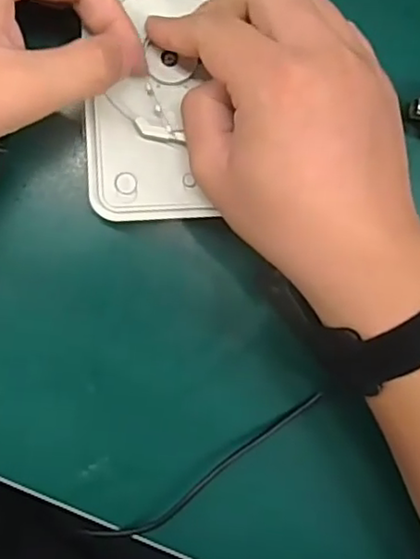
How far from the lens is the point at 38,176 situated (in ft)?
1.121

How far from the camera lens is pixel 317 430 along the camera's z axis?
38.2cm

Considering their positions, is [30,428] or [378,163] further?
[30,428]

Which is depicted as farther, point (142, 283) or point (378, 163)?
point (142, 283)

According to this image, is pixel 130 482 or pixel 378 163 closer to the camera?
pixel 378 163

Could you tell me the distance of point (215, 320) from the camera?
365mm

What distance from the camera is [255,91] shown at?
9.69 inches

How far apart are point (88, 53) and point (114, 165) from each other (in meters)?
0.070

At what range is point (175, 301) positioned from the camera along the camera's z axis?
1.194 ft

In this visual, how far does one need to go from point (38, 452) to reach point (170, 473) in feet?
0.246

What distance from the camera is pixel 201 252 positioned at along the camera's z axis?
35.9 cm

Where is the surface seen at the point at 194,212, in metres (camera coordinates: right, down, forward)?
(-0.008, -0.035, 0.323)

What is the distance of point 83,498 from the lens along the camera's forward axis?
372 millimetres

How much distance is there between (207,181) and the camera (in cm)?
28.5

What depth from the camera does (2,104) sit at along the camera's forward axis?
0.241 meters

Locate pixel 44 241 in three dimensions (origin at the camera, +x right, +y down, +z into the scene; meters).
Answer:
(-0.092, -0.022, 0.352)

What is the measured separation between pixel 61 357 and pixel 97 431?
1.82 inches

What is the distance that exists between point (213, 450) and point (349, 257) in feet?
0.545

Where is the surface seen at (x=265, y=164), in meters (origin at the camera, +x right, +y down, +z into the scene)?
(0.022, -0.047, 0.253)

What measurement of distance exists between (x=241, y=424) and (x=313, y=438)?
0.136 feet

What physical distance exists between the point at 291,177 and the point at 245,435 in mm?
181
